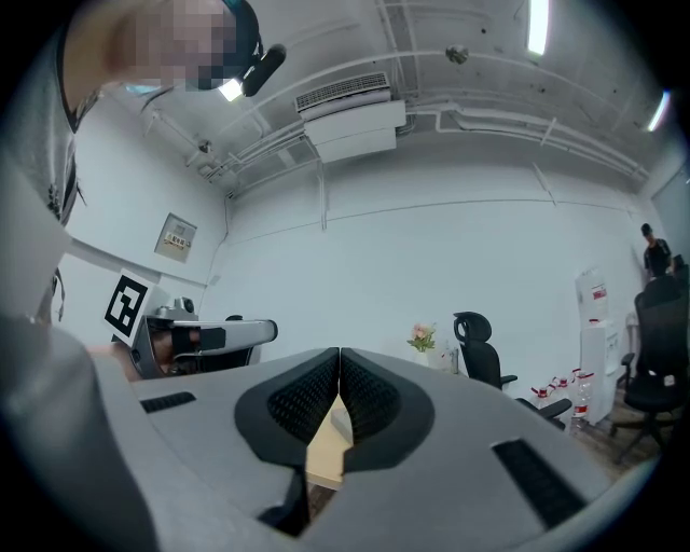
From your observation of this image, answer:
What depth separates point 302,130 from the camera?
1.529 metres

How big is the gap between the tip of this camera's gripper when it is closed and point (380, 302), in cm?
122.0

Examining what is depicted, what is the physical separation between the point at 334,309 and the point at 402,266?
67.7 cm

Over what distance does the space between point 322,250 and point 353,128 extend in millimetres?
1272

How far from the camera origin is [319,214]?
5.716 ft

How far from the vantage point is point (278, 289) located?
1.604 m

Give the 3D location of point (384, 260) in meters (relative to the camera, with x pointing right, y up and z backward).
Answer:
(0.358, 0.069, -1.361)

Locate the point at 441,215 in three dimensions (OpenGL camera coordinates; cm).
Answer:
(91.2, 49.1, -132.2)

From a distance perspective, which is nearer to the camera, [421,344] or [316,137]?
[421,344]

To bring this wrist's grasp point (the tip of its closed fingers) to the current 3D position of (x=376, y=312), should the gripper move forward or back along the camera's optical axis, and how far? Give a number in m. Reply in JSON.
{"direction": "forward", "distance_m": 1.143}

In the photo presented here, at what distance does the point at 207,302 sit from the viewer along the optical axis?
179.3 centimetres

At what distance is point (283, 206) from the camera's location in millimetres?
1987

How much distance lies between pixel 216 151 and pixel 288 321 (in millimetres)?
2449

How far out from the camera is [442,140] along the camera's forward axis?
1599 millimetres

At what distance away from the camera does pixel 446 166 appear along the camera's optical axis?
146.3 centimetres

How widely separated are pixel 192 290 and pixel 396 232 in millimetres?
2536

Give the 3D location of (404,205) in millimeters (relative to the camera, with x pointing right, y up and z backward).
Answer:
(607, 614, -1466)

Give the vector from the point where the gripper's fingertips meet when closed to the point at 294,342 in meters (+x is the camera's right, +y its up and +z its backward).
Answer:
(-0.428, -0.623, -1.270)

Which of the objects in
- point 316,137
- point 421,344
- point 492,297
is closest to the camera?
point 421,344

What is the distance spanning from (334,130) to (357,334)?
192.1 centimetres

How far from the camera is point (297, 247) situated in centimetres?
169.6

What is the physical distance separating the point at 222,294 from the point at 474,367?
2.631m

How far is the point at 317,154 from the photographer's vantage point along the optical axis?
6.156 ft

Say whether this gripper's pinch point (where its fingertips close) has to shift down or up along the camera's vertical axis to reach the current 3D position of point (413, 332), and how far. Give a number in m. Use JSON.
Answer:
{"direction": "down", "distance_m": 0.275}

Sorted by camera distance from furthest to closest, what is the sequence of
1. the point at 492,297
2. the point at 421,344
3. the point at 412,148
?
the point at 412,148 > the point at 492,297 > the point at 421,344

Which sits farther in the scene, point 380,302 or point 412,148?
point 412,148

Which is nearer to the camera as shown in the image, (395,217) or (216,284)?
(395,217)
